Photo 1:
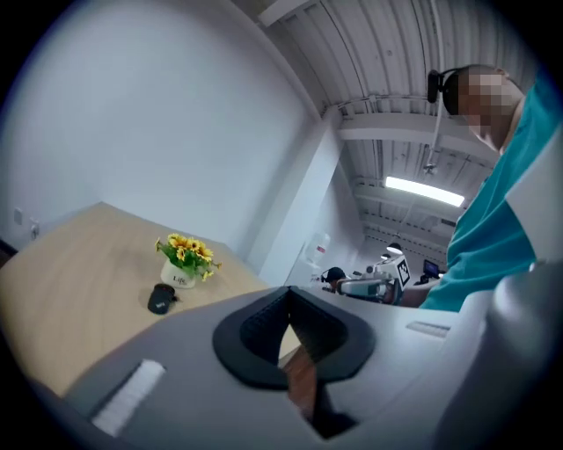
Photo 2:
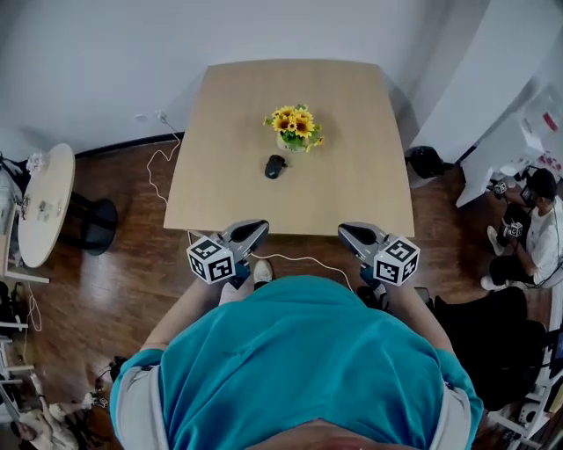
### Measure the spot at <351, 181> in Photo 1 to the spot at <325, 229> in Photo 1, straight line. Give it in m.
Approximately 1.30 m

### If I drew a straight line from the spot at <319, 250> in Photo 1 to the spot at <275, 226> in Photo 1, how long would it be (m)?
Approximately 0.82 m

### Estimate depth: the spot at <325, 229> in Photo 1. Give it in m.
Approximately 2.61 m

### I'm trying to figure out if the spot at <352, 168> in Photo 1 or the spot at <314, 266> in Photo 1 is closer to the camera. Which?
The spot at <314, 266> in Photo 1

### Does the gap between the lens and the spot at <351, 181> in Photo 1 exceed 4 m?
No

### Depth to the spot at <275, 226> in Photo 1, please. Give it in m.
Approximately 1.31 m

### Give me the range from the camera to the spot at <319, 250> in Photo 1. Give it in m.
Approximately 1.79 m

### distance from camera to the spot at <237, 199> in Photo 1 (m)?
Approximately 1.12 m

